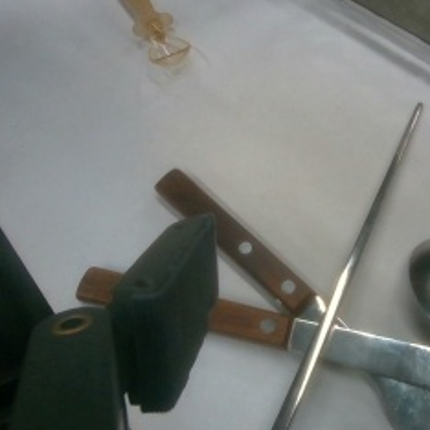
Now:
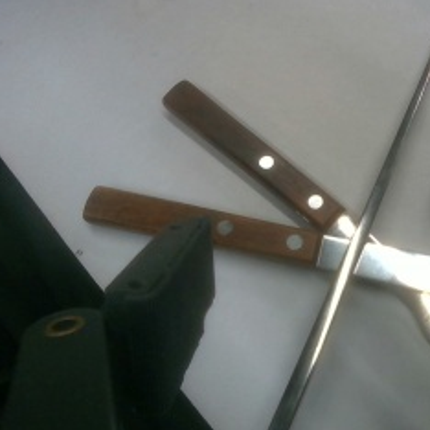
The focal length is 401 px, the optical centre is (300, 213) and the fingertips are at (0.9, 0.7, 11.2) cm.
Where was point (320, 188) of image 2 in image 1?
[294, 272]
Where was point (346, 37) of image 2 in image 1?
[324, 128]
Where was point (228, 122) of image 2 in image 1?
[213, 209]
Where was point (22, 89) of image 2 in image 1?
[27, 168]
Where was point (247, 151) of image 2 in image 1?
[229, 236]
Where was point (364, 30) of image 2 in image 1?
[340, 121]
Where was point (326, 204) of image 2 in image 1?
[298, 288]
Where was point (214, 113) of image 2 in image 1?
[200, 200]
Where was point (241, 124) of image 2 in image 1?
[225, 209]
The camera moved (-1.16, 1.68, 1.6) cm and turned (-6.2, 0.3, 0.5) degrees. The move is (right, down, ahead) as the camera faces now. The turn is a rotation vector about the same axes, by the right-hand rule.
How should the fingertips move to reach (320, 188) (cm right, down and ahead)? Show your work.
Same point in image 1: (294, 272)
Lens distortion: small
Without the rotation = (294, 272) rotated by (6.2, -0.3, -0.5) degrees = (292, 228)
Shift in y = 228 - 188 = 40 px
Pixels from centre = 228 - 213 = 15 px
Depth = (focal length * move down - pixels from centre * move ahead) / shift = (401 * 1.68 - 15 * 1.6) / 40 = (673.68 - 24) / 40 = 649.68 / 40 = 16.2 cm
Right of the camera = (x - centre x) * depth / focal length = (320 - 300) * 16.2 / 401 = 0.8 cm
Down from the camera = (y - centre y) * depth / focal length = (188 - 213) * 16.2 / 401 = -1.0 cm
Offset = (right, down, depth) - fingertips = (0.8, -1.0, 16.2) - (0.9, 0.7, 11.2) = (-0.1, -1.7, 5.0) cm
Would the fingertips close on that exact spot? no
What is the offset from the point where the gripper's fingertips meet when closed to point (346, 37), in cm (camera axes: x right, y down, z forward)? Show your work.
Same point in image 1: (324, 128)
Lens distortion: small
Without the rotation = (324, 128) rotated by (6.2, -0.3, -0.5) degrees = (322, 81)
Shift in y = 81 - 37 = 44 px
Pixels from centre = 81 - 213 = -132 px
Depth = (focal length * move down - pixels from centre * move ahead) / shift = (401 * 1.68 - (-132) * 1.6) / 44 = (673.68 - (-211.2)) / 44 = 884.88 / 44 = 20.1 cm
Right of the camera = (x - centre x) * depth / focal length = (346 - 300) * 20.1 / 401 = 2.3 cm
Down from the camera = (y - centre y) * depth / focal length = (37 - 213) * 20.1 / 401 = -8.8 cm
Offset = (right, down, depth) - fingertips = (2.3, -8.8, 20.1) - (0.9, 0.7, 11.2) = (1.4, -9.5, 8.9) cm
Would the fingertips close on that exact spot? no
